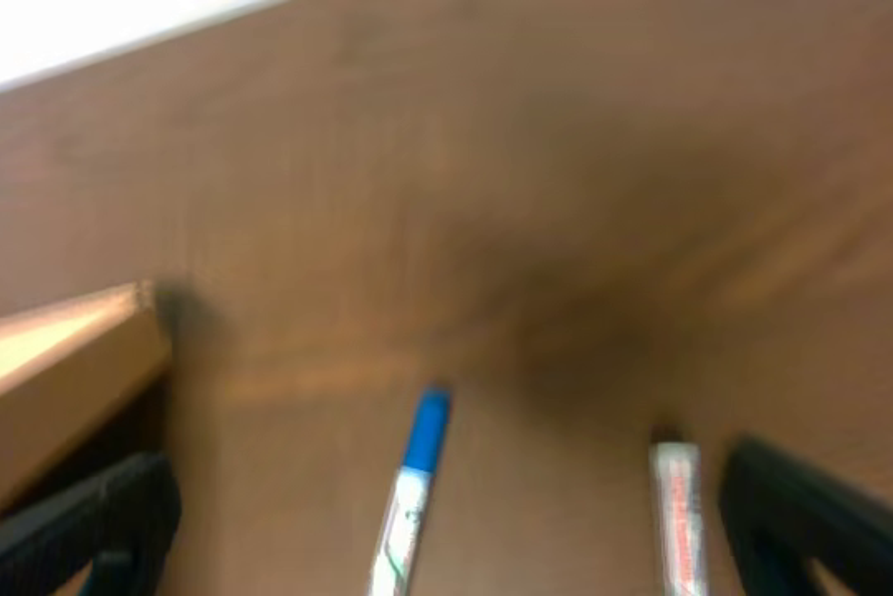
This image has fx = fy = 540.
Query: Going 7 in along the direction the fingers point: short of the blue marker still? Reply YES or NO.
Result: NO
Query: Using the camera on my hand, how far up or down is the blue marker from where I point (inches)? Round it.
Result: 5 in down
